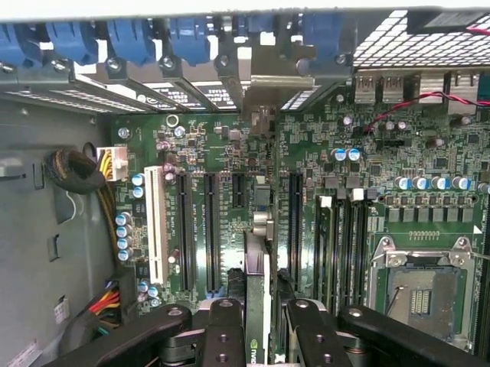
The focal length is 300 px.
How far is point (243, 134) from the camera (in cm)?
21.8
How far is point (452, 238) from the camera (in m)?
0.219
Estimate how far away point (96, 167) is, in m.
0.193
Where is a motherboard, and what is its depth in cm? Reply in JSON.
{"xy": [370, 219], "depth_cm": 22.1}
